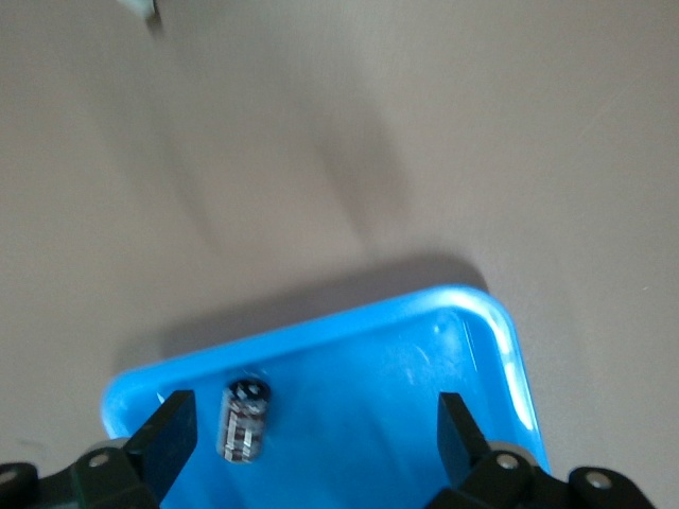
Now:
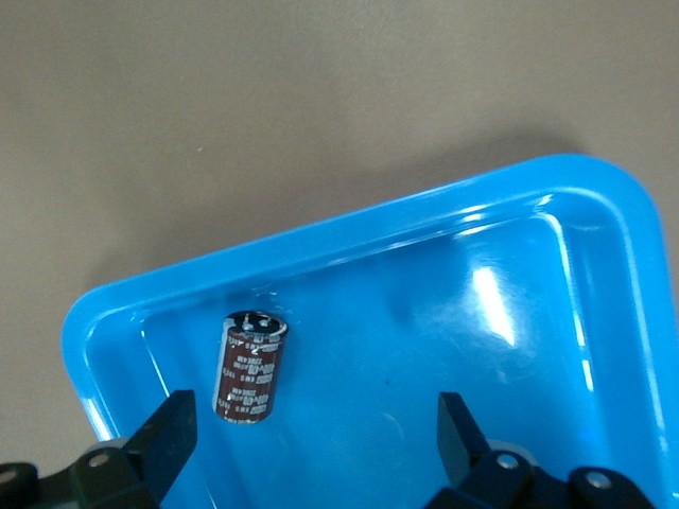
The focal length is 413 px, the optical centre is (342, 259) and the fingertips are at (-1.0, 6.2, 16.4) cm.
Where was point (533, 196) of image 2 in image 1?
[437, 309]
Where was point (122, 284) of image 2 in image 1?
[143, 369]
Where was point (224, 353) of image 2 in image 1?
[223, 414]
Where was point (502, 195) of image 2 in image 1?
[415, 308]
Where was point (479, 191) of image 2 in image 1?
[397, 310]
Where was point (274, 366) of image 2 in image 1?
[263, 422]
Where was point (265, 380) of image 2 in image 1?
[257, 433]
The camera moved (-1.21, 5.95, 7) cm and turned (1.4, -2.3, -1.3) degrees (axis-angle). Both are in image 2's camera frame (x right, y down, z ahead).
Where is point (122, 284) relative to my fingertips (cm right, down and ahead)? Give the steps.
In image 1: (143, 369)
Lens distortion: small
Corrected for the turn = (143, 369) rotated by (-1.4, 2.3, 1.3) degrees = (159, 373)
Shift in y = 373 − 284 = 89 px
Pixels from centre = 373 − 259 = 114 px
Depth = (focal length × move down − pixels from centre × move ahead) / shift = (413 × 5.95 − 114 × 7) / 89 = (2457.35 − 798) / 89 = 1659.35 / 89 = 18.6 cm
Right of the camera ≈ -10.0 cm
Down from the camera ≈ 1.2 cm
Offset = (right, down, depth) − fingertips = (-10.0, 1.2, 18.6) − (-1.0, 6.2, 16.4) = (-9.0, -5.0, 2.2) cm
Between the fingers? no
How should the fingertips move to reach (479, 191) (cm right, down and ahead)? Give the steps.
In image 1: (397, 310)
Lens distortion: small
Corrected for the turn = (397, 310) rotated by (-1.4, 2.3, 1.3) degrees = (413, 322)
Shift in y = 322 − 191 = 131 px
Pixels from centre = 322 − 259 = 63 px
Depth = (focal length × move down − pixels from centre × move ahead) / shift = (413 × 5.95 − 63 × 7) / 131 = (2457.35 − 441) / 131 = 2016.35 / 131 = 15.4 cm
Right of the camera = (x − centre x) × depth / focal length = (479 − 342) × 15.4 / 413 = 5.1 cm
Down from the camera = (y − centre y) × depth / focal length = (191 − 259) × 15.4 / 413 = -2.5 cm
Offset = (right, down, depth) − fingertips = (5.1, -2.5, 15.4) − (-1.0, 6.2, 16.4) = (6.1, -8.7, -1.0) cm
Between the fingers? no
